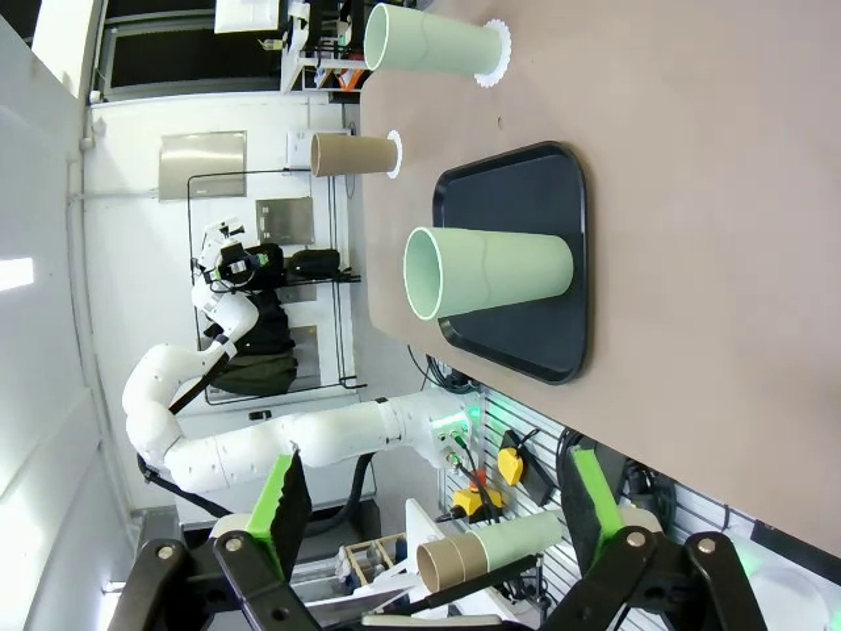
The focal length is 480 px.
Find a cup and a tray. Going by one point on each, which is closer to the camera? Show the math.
Cup: at (460, 270), depth ≈ 41.0 cm
Tray: at (527, 189), depth ≈ 53.0 cm
Depths: 41.0 < 53.0
Closer to the camera: cup
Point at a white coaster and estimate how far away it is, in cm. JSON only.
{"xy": [489, 79], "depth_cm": 56.1}
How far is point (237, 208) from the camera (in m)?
3.837
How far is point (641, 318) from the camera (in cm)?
40.0
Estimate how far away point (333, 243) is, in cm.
413.2
